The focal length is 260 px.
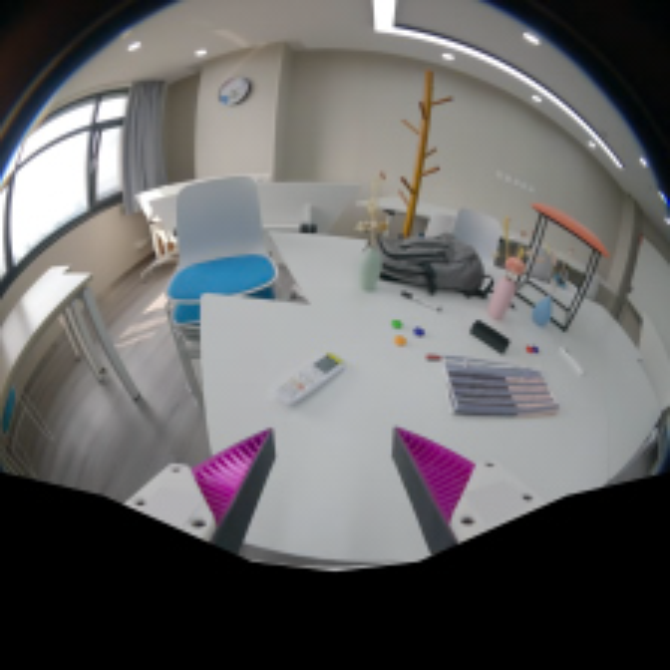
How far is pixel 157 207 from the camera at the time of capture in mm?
1458

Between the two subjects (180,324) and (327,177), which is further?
(327,177)

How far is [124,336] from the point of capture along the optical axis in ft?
5.139

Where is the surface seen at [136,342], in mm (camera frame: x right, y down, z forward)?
(-1508, 65, 1550)

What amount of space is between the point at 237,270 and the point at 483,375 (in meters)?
0.942

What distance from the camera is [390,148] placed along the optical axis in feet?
7.193

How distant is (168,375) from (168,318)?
2.448ft

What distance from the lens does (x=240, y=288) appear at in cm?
88.6

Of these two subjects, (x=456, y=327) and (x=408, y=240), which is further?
(x=408, y=240)

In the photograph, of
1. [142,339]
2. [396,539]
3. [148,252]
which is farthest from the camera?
[148,252]

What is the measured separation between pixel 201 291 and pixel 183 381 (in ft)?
2.670

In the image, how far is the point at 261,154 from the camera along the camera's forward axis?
201.5 centimetres

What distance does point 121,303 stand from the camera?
1880mm

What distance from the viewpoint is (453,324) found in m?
0.755

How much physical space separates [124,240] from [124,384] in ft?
6.416

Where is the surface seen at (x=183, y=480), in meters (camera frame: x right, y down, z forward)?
(-0.064, 0.062, 0.083)

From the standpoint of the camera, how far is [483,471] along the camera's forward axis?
91 millimetres

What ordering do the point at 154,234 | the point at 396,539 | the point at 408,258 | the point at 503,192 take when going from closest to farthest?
the point at 396,539 < the point at 408,258 < the point at 154,234 < the point at 503,192

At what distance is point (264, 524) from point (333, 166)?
2.957 metres

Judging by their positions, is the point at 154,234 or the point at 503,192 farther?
the point at 503,192

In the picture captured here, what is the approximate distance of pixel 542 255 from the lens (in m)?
2.060

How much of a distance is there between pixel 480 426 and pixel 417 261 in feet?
1.969

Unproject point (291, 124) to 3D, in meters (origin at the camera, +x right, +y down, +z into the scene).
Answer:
(-0.470, -2.252, 2.093)
